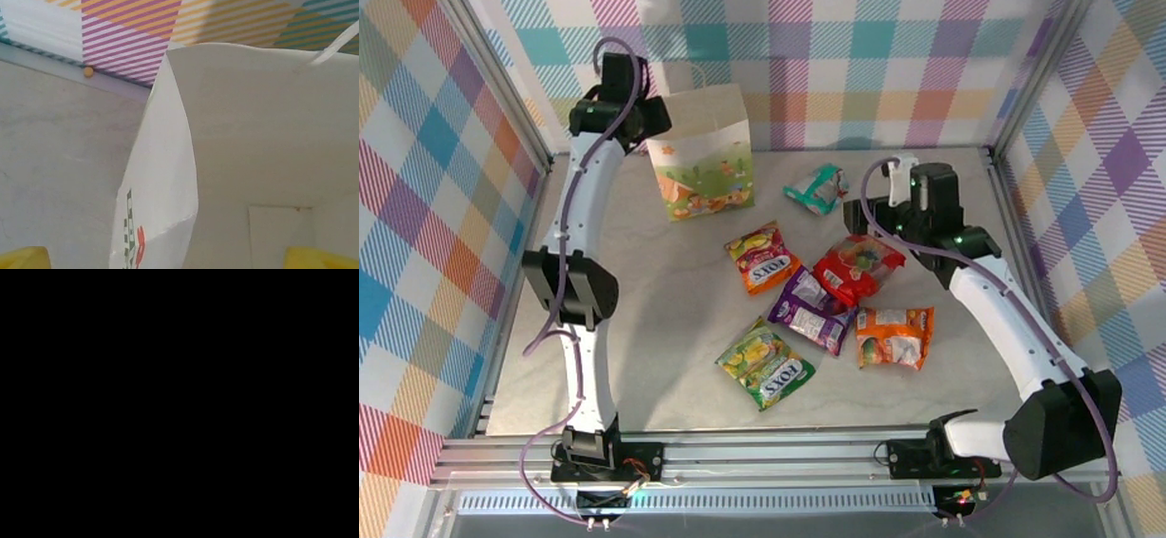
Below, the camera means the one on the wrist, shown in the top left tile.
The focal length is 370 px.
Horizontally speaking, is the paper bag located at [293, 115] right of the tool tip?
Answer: yes
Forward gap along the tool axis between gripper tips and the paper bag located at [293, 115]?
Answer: 0.109 m
